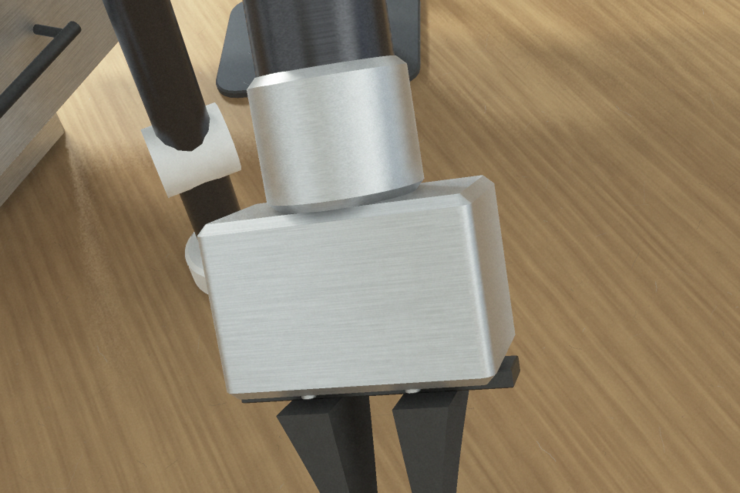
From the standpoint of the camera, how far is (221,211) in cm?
78.0

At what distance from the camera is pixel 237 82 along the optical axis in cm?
102.0

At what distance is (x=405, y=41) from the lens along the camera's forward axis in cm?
102.9

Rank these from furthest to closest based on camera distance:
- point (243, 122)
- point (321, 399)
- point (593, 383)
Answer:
point (243, 122) > point (593, 383) > point (321, 399)

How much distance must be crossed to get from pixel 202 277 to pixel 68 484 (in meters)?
0.198

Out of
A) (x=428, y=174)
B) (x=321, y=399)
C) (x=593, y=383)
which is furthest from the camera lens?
(x=428, y=174)

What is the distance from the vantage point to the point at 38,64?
70.3cm

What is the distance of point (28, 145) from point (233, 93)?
8.43 inches

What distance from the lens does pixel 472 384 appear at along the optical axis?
282 millimetres

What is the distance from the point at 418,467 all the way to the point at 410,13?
831 millimetres

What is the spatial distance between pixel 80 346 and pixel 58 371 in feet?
0.094

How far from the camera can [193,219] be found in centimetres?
78.9

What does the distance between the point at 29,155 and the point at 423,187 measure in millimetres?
754

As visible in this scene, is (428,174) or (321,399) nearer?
(321,399)

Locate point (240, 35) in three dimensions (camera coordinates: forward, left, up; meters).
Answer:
(1.074, 0.145, 0.236)

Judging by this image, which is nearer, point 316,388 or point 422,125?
point 316,388

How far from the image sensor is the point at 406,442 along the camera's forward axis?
0.295 metres

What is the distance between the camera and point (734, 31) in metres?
0.987

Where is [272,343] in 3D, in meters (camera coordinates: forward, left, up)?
(0.295, 0.030, -0.030)

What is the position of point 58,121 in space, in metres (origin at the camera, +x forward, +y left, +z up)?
(1.008, 0.327, 0.132)

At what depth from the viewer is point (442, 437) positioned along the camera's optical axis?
0.291 meters

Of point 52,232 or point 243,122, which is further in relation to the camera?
point 243,122

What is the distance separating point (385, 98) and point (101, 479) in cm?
54.9
